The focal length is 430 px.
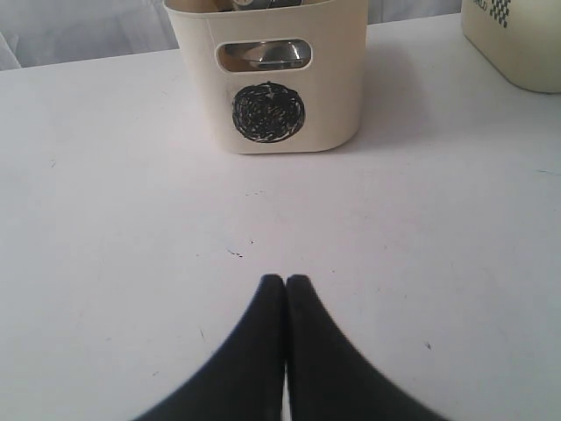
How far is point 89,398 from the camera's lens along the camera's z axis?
0.253 m

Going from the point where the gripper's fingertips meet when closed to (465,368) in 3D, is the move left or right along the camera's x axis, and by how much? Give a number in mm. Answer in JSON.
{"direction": "right", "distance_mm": 102}

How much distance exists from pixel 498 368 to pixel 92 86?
589 millimetres

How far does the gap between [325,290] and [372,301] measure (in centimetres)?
3.2

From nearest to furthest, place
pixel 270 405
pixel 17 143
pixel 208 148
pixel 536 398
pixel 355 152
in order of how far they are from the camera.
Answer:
pixel 270 405 → pixel 536 398 → pixel 355 152 → pixel 208 148 → pixel 17 143

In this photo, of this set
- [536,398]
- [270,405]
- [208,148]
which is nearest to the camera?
[270,405]

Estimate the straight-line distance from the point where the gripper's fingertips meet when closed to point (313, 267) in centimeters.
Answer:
19.6

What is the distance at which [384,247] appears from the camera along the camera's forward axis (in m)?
0.320

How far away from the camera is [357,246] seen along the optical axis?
32.4 cm

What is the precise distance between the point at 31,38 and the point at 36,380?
66.9 centimetres

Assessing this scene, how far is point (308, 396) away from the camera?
0.065 m

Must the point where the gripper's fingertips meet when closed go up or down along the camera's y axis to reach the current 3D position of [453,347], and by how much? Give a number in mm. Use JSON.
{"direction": "down", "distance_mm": 59}

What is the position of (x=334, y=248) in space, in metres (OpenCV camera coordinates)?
(0.042, 0.043, 0.325)

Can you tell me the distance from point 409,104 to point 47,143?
41.4cm

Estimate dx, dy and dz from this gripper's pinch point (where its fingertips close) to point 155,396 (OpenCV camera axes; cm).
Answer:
(-7.2, 8.6, 13.0)

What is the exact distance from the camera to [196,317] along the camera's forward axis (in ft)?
0.951

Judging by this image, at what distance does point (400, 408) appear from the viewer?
6.2 cm

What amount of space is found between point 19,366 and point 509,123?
0.457 m

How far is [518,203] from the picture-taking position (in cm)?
34.3

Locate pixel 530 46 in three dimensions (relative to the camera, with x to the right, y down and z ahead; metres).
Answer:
(0.254, -0.145, 0.440)

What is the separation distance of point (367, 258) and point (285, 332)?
0.233 m

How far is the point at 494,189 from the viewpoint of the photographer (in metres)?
0.359

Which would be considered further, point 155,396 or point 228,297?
point 228,297

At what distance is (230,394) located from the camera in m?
0.065

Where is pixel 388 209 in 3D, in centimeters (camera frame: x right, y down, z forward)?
(9.0, 1.5, 35.2)

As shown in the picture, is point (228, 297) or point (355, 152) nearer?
point (228, 297)

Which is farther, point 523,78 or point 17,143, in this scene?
point 17,143
